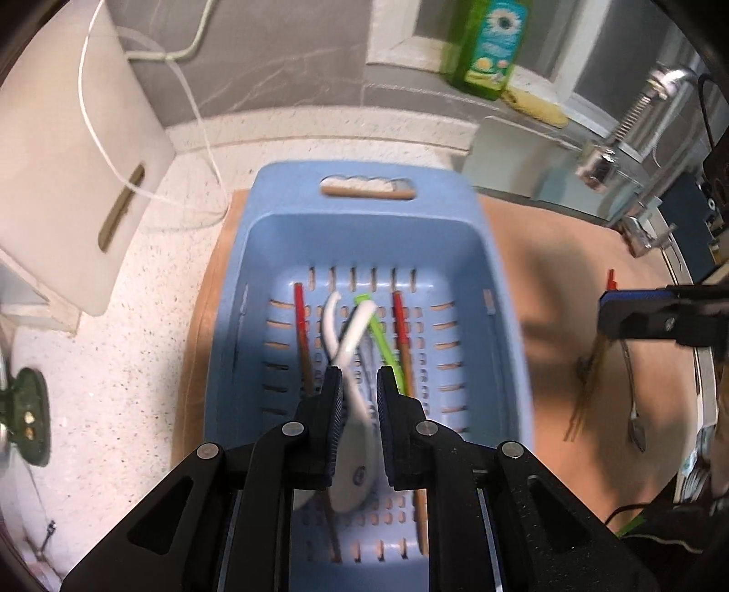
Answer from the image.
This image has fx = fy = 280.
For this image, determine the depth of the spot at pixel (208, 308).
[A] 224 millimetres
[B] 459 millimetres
A
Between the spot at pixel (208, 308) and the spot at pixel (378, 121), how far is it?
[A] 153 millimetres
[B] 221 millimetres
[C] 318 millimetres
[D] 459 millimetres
C
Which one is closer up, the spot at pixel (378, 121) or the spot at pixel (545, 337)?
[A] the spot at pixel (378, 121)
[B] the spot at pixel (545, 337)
B
